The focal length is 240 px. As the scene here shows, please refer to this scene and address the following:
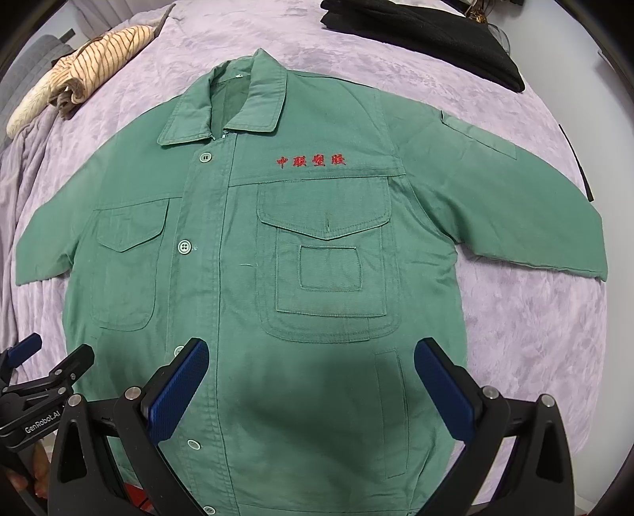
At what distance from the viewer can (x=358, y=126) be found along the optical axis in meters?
0.25

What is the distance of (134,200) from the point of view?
24.7cm

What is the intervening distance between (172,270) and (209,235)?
0.06 meters

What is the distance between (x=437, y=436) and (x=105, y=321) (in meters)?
0.40

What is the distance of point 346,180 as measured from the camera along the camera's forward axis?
0.24 meters

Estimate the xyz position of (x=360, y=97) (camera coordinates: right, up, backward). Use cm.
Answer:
(6.2, 21.8, -24.8)

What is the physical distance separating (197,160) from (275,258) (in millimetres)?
164

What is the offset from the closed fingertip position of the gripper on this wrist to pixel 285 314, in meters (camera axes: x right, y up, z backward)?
(-0.025, -0.003, -0.087)

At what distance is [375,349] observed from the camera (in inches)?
8.11

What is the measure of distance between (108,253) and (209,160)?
18.2 cm

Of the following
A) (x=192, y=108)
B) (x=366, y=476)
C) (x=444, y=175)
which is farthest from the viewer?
(x=192, y=108)

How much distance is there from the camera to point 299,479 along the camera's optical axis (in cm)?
17.3

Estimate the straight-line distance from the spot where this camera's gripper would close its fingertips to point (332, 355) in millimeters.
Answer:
86

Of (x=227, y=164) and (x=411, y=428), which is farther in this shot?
(x=227, y=164)

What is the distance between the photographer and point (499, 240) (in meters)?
0.20

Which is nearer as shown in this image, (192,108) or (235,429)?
(235,429)

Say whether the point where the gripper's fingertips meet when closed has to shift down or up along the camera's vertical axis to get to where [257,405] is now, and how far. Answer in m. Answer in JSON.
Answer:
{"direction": "down", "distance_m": 0.083}

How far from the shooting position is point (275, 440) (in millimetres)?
180

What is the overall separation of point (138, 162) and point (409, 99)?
0.38 metres

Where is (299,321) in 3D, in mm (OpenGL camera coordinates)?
(-11, -46, -214)

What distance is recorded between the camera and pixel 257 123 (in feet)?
0.82

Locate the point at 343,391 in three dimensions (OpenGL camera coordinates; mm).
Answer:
(28, -106, -193)

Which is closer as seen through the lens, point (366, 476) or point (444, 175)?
point (366, 476)

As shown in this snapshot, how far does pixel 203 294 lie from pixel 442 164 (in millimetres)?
288

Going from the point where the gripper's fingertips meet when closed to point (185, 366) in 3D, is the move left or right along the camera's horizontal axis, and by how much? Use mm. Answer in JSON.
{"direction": "left", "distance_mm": 54}

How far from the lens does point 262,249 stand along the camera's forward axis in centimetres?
23.1

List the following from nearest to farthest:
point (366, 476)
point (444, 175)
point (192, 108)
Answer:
1. point (366, 476)
2. point (444, 175)
3. point (192, 108)
